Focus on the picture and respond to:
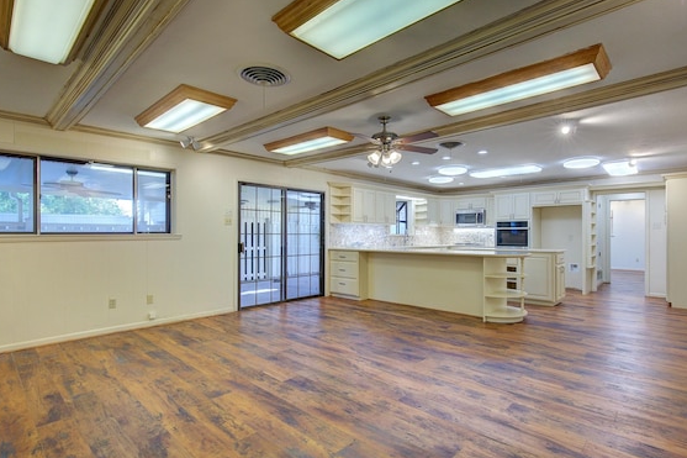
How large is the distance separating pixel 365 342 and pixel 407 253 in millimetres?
2290

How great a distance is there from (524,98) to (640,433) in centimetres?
247

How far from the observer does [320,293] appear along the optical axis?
701cm

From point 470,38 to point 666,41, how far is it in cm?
128

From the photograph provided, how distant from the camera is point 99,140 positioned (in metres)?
4.48

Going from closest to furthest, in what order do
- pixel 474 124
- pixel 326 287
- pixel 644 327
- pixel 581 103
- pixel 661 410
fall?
pixel 661 410, pixel 581 103, pixel 474 124, pixel 644 327, pixel 326 287

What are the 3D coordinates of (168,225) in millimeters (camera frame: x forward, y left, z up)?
(5149, 2436, 49)

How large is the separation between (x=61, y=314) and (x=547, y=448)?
4.87m

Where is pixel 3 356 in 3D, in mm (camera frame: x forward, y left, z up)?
(3761, 3407, -1276)

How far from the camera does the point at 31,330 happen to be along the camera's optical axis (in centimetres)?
403

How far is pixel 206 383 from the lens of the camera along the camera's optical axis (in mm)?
3008

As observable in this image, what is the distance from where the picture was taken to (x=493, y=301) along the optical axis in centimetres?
498

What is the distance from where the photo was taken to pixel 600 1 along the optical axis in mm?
1732

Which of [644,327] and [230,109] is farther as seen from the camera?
[644,327]

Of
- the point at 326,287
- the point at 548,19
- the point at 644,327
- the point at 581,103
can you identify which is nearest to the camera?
the point at 548,19

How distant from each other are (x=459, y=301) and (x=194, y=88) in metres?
4.37

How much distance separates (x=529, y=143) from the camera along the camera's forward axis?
4770mm

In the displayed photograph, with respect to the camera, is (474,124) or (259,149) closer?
(474,124)

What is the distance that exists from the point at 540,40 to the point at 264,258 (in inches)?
196

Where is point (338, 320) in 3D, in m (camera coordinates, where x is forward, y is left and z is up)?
(5.06, 0.06, -1.28)

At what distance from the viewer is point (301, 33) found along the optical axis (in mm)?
2065

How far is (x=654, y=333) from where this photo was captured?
4242 mm

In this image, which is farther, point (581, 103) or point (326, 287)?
point (326, 287)
